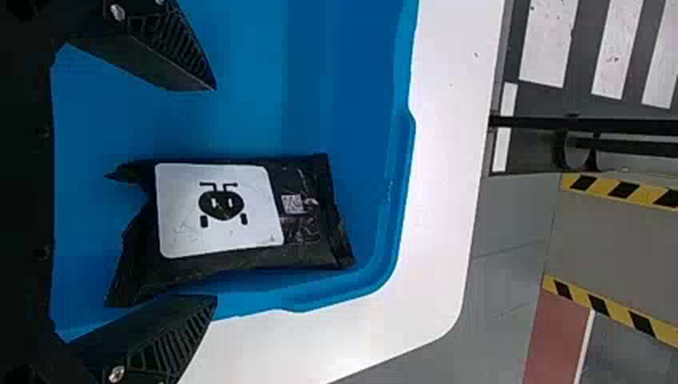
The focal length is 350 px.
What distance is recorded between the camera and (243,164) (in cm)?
22.2

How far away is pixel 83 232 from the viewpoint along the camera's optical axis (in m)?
0.196

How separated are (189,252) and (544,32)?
1991 mm

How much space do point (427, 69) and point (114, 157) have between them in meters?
0.259

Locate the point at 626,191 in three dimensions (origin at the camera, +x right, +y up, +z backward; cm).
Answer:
(146.0, -0.3, -177.9)

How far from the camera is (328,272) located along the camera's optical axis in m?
0.226

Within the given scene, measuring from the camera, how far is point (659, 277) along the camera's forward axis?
1676 mm

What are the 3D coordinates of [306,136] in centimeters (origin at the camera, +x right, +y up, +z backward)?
(-2.9, 4.1, -26.6)

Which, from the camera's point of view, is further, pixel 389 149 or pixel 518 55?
pixel 518 55

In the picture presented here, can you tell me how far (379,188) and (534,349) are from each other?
2.621 metres

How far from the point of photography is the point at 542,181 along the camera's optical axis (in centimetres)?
192.7

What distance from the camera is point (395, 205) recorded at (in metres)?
0.232

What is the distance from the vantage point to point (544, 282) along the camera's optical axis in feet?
7.032

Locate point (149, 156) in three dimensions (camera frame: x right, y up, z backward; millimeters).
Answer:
(-119, 21, -211)

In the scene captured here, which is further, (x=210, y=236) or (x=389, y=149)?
(x=389, y=149)

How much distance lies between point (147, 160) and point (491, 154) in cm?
165.8

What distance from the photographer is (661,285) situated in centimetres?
167.3

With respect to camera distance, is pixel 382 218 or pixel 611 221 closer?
pixel 382 218

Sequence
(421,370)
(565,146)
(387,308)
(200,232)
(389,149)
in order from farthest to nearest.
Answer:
(565,146)
(421,370)
(387,308)
(389,149)
(200,232)

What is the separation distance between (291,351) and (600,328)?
3.386m

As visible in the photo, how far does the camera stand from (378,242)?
0.237 metres

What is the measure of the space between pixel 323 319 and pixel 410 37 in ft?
0.800

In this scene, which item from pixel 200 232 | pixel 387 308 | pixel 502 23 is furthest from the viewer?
pixel 502 23
